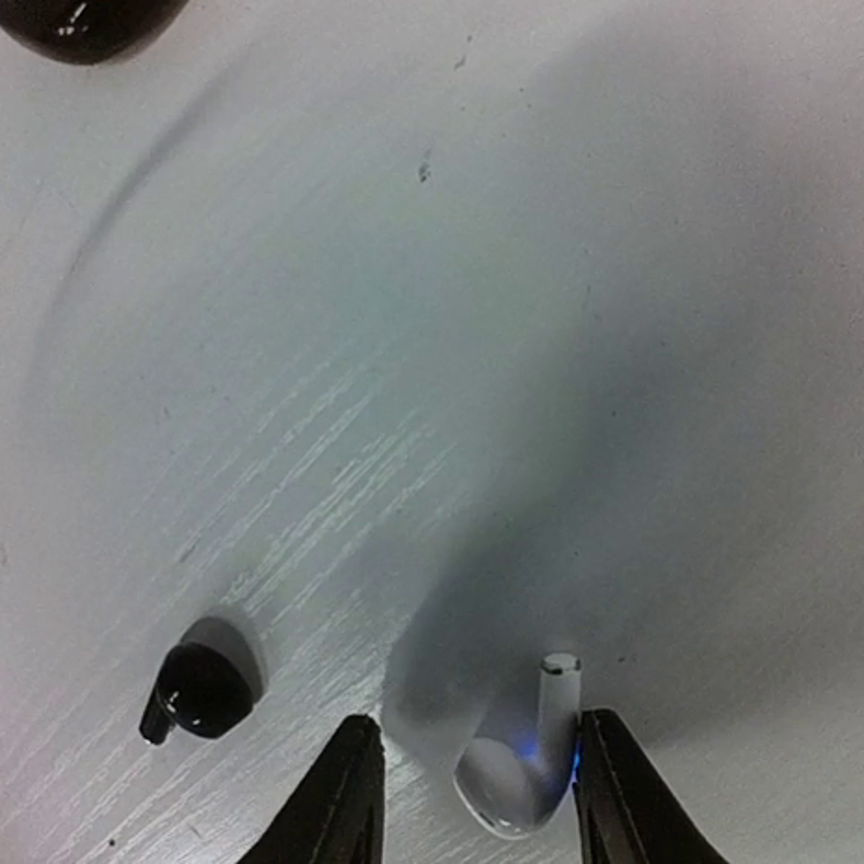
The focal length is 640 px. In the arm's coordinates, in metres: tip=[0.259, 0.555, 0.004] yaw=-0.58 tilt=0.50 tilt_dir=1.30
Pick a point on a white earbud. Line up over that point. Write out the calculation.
White earbud: at (513, 779)
Going straight down, the gripper lands at: (481, 745)
Gap right in the picture ≈ 0.006 m
Gap up in the picture ≈ -0.003 m
Picture right, in the arm's axes = (cos(yaw), sin(yaw)) = (cos(-0.58), sin(-0.58)) = (0.836, -0.548)
Picture up, in the arm's axes = (-sin(yaw), cos(yaw)) = (0.548, 0.836)
Move = gap right * picture right + gap up * picture up = 0.006 * (0.836, -0.548) + (-0.003) * (0.548, 0.836) = (0.003, -0.006) m
Goal = tip + move = (0.259, 0.555) + (0.003, -0.006) = (0.262, 0.549) m
Length of the move = sqrt(0.003^2 + (-0.006)^2) = 0.007 m
Lined up before the move (within 0.02 m)? 0.007 < 0.02, so yes
